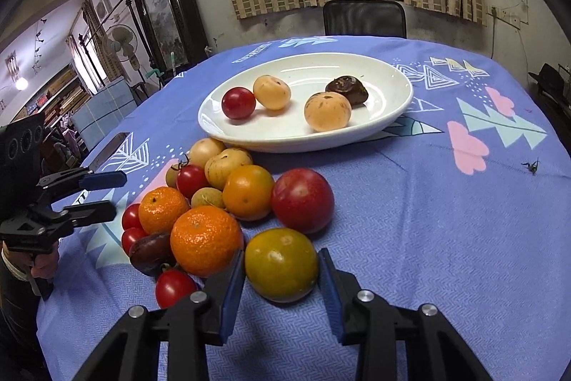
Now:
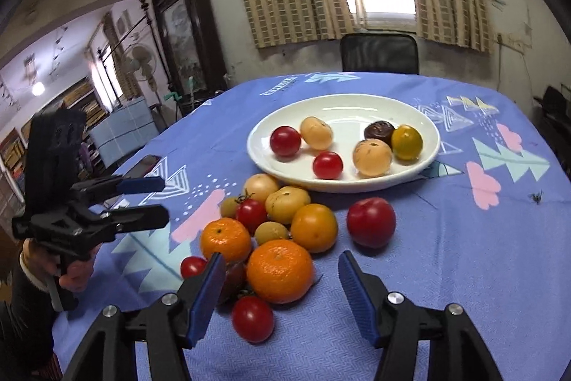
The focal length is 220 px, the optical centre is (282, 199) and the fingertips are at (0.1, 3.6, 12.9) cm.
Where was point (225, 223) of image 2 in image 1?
[161, 191]
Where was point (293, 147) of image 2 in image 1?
[246, 108]
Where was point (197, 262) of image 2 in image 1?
[136, 233]
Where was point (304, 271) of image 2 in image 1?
[224, 240]
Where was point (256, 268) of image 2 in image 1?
[173, 238]
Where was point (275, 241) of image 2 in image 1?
[199, 207]
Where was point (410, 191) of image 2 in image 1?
[375, 150]
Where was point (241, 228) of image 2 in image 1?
[177, 195]
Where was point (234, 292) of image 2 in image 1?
[158, 265]
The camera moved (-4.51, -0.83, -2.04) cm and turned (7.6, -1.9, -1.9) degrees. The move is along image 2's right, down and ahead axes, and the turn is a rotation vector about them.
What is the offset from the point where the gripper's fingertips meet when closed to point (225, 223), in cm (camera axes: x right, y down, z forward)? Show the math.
Same point in image 1: (161, 191)
Lens distortion: too large to triangulate
Estimated depth ≈ 18.3 cm
Right of the camera ≈ -4.9 cm
Down from the camera ≈ 2.0 cm
From the fingertips = (right, down, depth) - fingertips = (-4.9, 2.0, 18.3) - (0.1, 3.6, 12.9) = (-5.0, -1.6, 5.4) cm
If I closed now, would that point be between the fingertips? no
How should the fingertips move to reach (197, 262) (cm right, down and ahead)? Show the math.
Same point in image 1: (136, 233)
Lens distortion: too large to triangulate
Estimated depth ≈ 16.7 cm
Right of the camera ≈ -7.1 cm
Down from the camera ≈ 5.2 cm
From the fingertips = (right, down, depth) - fingertips = (-7.1, 5.2, 16.7) - (0.1, 3.6, 12.9) = (-7.2, 1.6, 3.8) cm
If I closed now, would that point be between the fingertips? no
